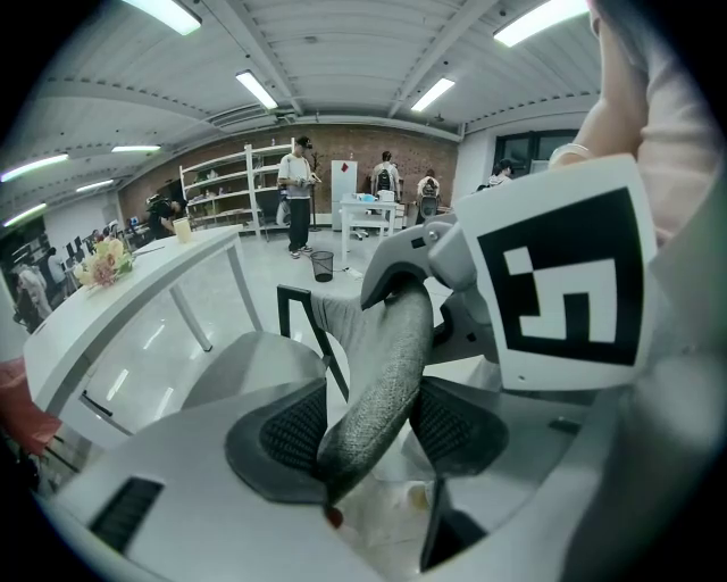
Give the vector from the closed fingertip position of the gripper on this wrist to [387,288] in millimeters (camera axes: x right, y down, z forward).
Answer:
(14, -57, 55)

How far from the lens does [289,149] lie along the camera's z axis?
2827 millimetres

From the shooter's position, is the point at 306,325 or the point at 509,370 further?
the point at 306,325

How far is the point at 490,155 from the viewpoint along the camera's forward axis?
2.649 m

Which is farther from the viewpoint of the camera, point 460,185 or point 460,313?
point 460,185

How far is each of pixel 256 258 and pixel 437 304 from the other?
2.625 meters

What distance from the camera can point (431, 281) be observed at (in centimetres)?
195.6

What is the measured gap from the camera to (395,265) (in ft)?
0.451

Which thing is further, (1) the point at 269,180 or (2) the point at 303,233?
(1) the point at 269,180

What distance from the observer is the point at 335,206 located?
3.525 meters

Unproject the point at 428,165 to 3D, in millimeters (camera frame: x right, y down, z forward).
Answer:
(1635, -3291, 3688)

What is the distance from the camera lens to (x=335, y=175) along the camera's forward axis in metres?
3.206

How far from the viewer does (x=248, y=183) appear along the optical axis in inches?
124.54

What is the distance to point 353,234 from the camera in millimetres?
3573

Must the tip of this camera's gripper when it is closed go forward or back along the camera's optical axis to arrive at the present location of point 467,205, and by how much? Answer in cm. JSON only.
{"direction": "back", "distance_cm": 4.0}

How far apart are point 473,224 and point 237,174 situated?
15.664ft

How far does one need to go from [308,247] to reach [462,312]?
2930mm

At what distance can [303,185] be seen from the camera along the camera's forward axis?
81.29 inches

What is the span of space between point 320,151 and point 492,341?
478.5 centimetres

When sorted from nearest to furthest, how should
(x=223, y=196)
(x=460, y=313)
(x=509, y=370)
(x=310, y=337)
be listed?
1. (x=509, y=370)
2. (x=460, y=313)
3. (x=310, y=337)
4. (x=223, y=196)

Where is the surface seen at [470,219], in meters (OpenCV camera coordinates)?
(0.050, -0.035, 0.071)

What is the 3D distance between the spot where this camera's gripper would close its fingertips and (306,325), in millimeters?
1268

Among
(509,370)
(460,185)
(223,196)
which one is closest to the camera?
(509,370)

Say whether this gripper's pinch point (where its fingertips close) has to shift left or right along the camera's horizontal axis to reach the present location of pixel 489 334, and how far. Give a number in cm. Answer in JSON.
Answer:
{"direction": "right", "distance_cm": 7.7}

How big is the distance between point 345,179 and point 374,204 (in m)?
2.252

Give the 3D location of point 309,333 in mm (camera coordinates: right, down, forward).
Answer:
(-410, 303, 1201)

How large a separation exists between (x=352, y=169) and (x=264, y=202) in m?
2.064
